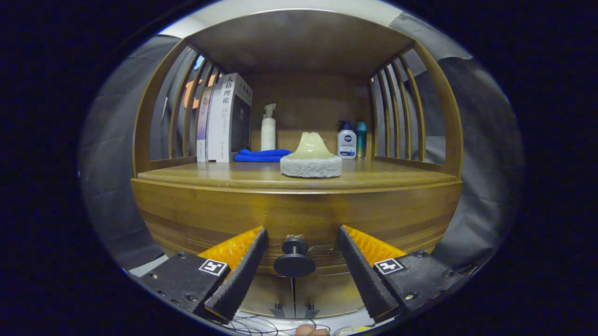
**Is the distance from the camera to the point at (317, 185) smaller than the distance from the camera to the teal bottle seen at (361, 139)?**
Yes

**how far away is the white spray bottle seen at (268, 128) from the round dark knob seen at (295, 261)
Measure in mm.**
Best guess: 398 mm.

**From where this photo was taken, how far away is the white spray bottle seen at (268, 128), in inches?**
Close to 16.2 in.

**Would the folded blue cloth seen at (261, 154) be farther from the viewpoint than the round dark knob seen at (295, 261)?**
Yes

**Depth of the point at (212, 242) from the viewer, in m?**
The depth is 0.134 m.

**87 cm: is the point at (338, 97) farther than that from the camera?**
No

